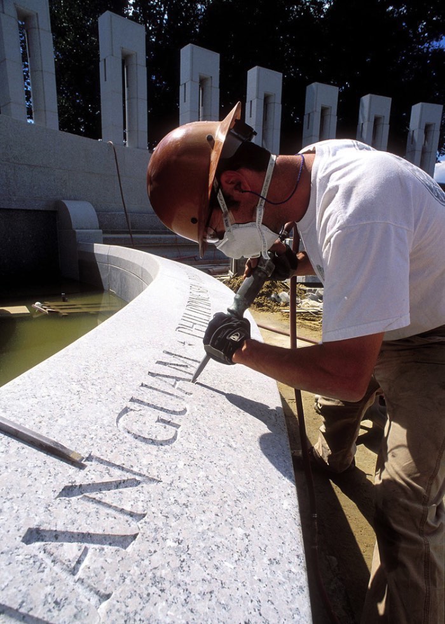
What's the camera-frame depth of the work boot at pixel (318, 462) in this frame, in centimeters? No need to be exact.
~129 centimeters
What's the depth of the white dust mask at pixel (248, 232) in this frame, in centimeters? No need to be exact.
~96 centimeters
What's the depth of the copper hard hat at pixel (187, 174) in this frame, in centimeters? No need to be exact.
~94 centimeters
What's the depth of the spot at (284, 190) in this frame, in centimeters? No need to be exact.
~90 centimeters
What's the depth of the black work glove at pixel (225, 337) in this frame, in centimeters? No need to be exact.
~97 centimeters
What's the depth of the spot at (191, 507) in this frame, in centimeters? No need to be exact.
~68 centimeters
